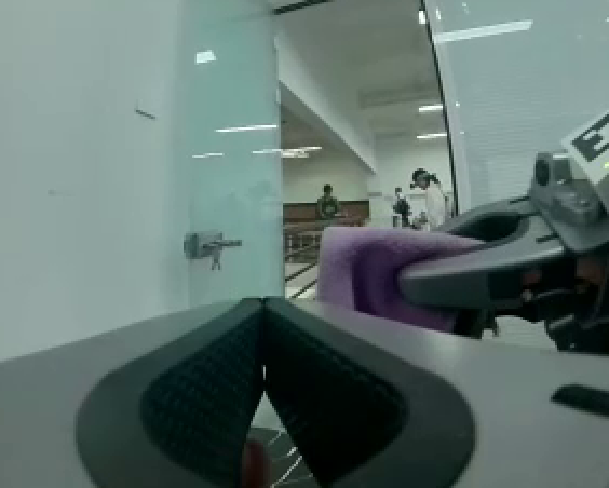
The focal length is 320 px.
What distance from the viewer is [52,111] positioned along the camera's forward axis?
582 mm

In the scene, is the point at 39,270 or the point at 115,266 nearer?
the point at 39,270

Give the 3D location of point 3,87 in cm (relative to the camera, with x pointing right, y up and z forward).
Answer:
(-63.3, 28.6, 45.8)

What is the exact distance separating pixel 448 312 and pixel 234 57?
1.330m

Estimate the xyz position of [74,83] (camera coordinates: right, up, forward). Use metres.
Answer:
(-0.572, 0.369, 0.617)

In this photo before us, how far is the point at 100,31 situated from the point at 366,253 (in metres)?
0.914

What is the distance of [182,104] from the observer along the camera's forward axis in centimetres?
99.3

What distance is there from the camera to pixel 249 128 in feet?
4.390

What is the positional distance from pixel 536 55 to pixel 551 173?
1.643 m

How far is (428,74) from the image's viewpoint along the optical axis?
1.857 meters

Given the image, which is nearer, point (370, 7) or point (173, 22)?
point (173, 22)

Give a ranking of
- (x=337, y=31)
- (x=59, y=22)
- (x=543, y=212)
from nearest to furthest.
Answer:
(x=543, y=212), (x=59, y=22), (x=337, y=31)

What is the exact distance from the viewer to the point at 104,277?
802 millimetres

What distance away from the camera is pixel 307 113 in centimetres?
209.1

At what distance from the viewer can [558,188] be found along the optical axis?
18.8 cm

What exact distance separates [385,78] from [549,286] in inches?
84.15

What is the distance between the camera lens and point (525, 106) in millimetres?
1303

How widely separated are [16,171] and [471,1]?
6.468 ft

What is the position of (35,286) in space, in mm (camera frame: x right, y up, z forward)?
(-594, -133, 618)

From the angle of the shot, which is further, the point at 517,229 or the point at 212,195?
the point at 212,195

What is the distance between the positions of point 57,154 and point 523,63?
1885mm

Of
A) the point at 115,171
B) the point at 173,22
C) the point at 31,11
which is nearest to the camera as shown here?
the point at 31,11

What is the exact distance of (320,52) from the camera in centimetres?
197.5
